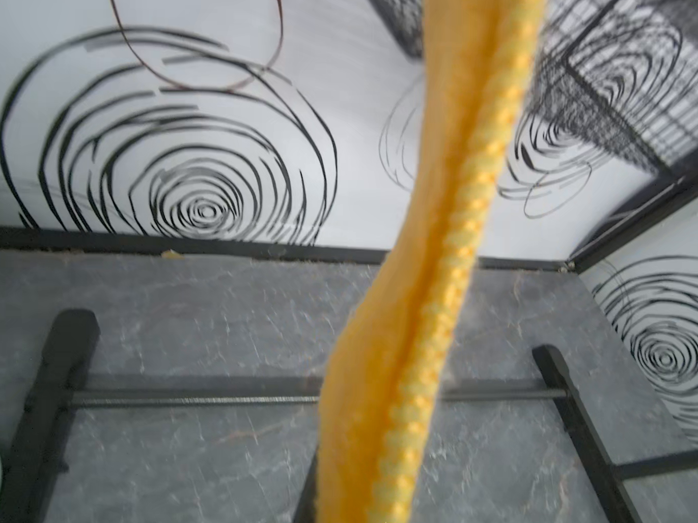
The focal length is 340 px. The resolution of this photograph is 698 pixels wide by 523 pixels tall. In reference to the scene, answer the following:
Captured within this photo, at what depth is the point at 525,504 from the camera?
0.377 m

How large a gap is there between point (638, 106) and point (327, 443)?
60.8cm

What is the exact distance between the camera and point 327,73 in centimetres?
31.1

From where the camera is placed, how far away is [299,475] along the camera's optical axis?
0.298 meters

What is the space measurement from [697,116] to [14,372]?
2.855 feet

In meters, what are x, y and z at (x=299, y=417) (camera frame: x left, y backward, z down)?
(0.047, -0.322, 0.137)

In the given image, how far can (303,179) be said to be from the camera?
0.396 meters

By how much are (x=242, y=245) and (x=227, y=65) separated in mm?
197

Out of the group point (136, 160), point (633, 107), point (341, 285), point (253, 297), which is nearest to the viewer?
point (136, 160)

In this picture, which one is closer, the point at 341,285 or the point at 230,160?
the point at 230,160

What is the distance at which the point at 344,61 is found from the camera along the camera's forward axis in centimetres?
30.6

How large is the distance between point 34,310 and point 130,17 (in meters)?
0.229

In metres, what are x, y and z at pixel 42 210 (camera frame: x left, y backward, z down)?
(0.293, -0.320, -0.045)

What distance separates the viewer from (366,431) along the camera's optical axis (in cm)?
6.6

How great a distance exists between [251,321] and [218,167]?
0.502 feet

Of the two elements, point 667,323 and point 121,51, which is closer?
point 121,51

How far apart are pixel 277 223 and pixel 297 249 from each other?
4.2cm

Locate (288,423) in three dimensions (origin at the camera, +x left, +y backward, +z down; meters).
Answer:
(0.056, -0.316, 0.139)

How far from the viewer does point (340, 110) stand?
34.5 cm

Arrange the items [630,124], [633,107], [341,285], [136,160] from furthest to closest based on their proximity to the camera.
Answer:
[630,124] → [633,107] → [341,285] → [136,160]

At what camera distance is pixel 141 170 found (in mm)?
324

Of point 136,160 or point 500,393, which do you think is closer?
point 136,160

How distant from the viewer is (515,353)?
50.3 centimetres
